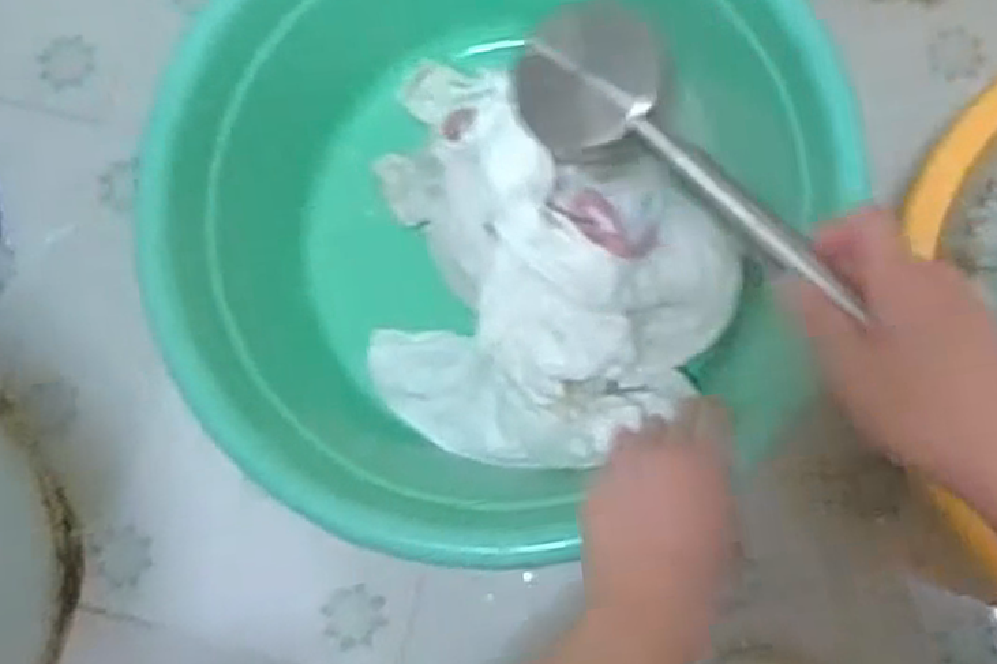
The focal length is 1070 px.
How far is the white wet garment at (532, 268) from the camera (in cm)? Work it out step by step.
Opposite edges: (505, 72), (505, 466)
Actual size ≈ 23.6 cm
Size in the image = 466 - 72 = 394 px
Distance = focal length · actual size / size in the image = 1070 · 23.6 / 394 = 64.1 cm
